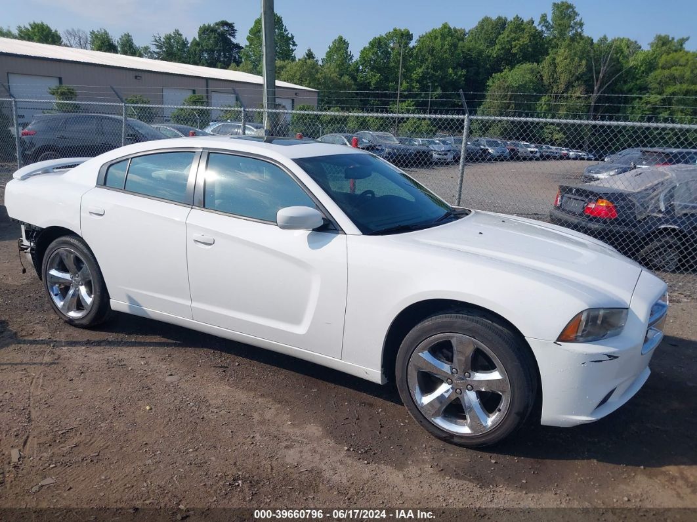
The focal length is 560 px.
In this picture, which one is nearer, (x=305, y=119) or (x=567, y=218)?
(x=567, y=218)

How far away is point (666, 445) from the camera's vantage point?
325 centimetres

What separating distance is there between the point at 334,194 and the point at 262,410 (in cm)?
145

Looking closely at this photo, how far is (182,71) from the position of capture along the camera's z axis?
37.0 metres

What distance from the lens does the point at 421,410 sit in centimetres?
324

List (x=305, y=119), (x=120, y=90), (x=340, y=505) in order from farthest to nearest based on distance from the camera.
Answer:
(x=120, y=90) > (x=305, y=119) > (x=340, y=505)

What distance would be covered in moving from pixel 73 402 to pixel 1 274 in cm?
336

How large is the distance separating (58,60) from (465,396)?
3272cm

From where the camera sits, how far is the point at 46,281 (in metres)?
4.79

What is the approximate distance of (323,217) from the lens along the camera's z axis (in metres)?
3.52

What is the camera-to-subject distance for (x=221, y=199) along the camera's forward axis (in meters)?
3.89

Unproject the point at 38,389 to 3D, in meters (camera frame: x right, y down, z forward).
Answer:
(-2.05, 0.85, 3.69)

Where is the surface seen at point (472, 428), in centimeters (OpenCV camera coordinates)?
(69, 93, 310)

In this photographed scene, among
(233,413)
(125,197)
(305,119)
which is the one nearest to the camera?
(233,413)

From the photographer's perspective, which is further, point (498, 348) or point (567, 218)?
point (567, 218)

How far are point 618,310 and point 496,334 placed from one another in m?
0.66

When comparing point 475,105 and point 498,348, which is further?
point 475,105

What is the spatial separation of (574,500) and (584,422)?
15.5 inches

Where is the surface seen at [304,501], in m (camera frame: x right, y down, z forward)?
(-0.21, 1.16, 2.71)

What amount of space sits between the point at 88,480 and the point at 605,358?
2.67m

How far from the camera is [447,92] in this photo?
72.9 meters

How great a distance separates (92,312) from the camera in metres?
4.54

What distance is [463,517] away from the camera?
8.61 ft
